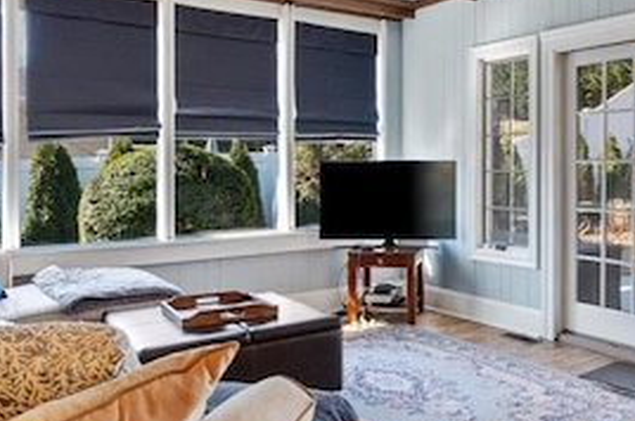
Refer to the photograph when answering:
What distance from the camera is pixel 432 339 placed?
4.81 m

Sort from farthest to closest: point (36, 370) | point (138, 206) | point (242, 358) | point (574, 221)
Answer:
point (138, 206)
point (574, 221)
point (242, 358)
point (36, 370)

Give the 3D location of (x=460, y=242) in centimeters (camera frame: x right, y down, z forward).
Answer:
(117, 26, 555)

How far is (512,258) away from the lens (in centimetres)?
501

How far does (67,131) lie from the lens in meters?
5.07

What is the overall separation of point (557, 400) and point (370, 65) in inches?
142

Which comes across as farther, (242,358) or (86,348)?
(242,358)

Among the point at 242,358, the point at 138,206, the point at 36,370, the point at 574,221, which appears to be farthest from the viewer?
the point at 138,206

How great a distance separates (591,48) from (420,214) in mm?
1839

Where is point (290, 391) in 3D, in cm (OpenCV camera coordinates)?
(-5, 44, 181)

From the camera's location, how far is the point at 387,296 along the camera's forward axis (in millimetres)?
5620

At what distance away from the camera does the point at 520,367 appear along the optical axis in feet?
13.3

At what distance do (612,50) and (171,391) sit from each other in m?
3.70

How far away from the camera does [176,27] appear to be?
5.37 metres

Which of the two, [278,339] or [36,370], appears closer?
[36,370]

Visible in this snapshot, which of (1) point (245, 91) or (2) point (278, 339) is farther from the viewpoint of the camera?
(1) point (245, 91)

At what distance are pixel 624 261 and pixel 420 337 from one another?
150cm

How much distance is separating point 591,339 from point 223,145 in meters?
3.15

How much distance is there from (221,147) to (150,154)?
1.81 ft

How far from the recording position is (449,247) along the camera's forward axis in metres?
5.69

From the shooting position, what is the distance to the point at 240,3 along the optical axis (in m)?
5.57

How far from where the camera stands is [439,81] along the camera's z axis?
5759 millimetres

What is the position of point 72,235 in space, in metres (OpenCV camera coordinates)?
(-1.57, 0.15, 5.23)
